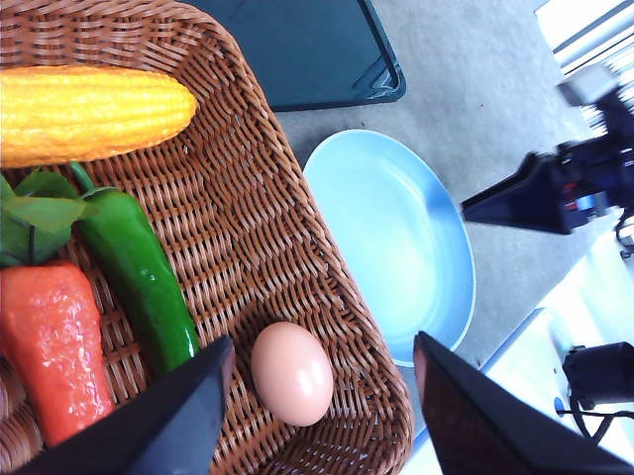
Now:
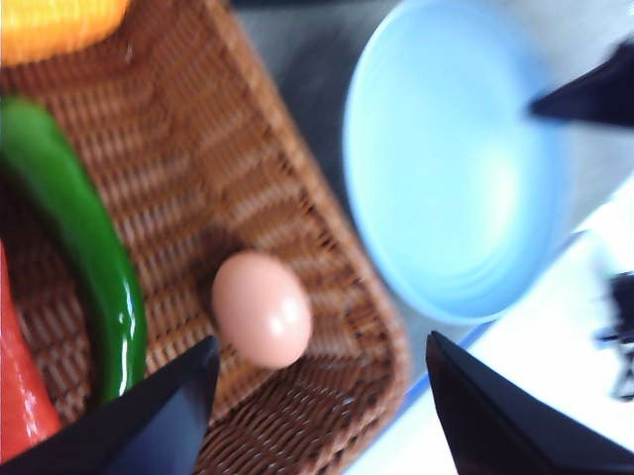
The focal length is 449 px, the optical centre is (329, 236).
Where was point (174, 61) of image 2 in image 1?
[226, 162]
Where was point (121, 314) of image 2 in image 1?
hidden
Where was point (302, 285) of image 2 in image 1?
[325, 351]
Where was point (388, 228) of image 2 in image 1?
[385, 302]
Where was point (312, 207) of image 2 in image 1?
[336, 285]
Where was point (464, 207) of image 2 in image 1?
[445, 285]
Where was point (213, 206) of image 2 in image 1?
[247, 280]
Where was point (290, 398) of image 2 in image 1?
[310, 455]
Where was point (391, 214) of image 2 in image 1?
[387, 289]
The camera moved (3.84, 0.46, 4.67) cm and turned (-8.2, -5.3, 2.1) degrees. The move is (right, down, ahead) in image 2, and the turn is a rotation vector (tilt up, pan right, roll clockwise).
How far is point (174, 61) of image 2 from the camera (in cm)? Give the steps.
Match in image 1: (226, 162)
Lens distortion: small
Corrected for the turn = (226, 162) rotated by (8.2, 5.3, -2.1) degrees = (262, 99)
Shift in x = 262 − 174 = 88 px
Pixels from centre = 262 − 329 = -67 px
Depth = (focal length × move right − pixels from centre × move ahead) ÷ shift = (449 × 3.84 − (-67) × 4.67) ÷ 88 = (1724.16 − (-312.89)) ÷ 88 = 2037.05 ÷ 88 = 23.1 cm
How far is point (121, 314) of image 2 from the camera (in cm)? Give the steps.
Match in image 1: hidden, so can't triangulate
Estimated depth ≈ 18.8 cm
